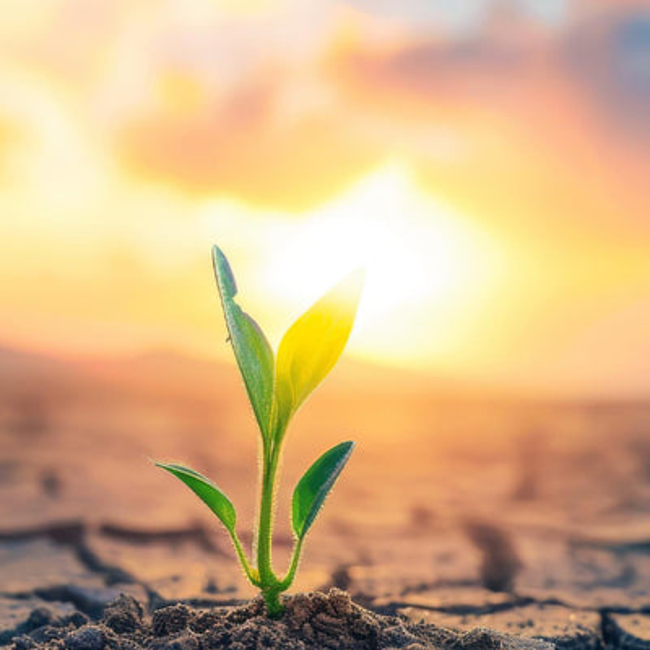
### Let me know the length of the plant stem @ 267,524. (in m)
About 0.042 meters.

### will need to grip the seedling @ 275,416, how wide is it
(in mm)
Roughly 44 millimeters.

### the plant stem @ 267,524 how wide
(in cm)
My estimate is 0.3 centimeters.

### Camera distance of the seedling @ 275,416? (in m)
0.235 meters from the camera.

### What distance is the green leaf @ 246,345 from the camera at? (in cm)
Approximately 23.1 centimeters.

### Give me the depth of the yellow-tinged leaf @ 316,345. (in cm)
About 23.2 centimeters.

